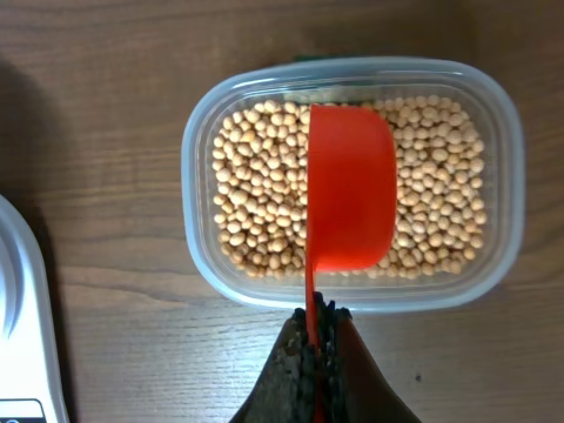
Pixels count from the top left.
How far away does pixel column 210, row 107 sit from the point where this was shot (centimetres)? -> 18.4 centimeters
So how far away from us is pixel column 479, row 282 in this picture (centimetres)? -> 17.4 centimeters
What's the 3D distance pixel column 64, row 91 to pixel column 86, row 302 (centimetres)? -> 15.1 centimeters
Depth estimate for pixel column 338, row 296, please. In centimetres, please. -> 19.1 centimeters
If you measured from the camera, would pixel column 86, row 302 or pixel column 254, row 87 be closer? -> Pixel column 254, row 87
